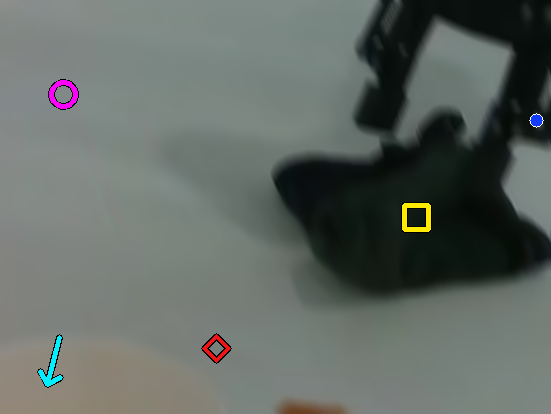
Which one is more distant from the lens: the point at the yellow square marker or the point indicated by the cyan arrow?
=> the point at the yellow square marker
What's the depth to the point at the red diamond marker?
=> 0.435 m
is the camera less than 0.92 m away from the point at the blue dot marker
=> yep
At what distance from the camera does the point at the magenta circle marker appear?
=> 0.609 m
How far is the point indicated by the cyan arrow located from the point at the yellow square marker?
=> 0.221 m
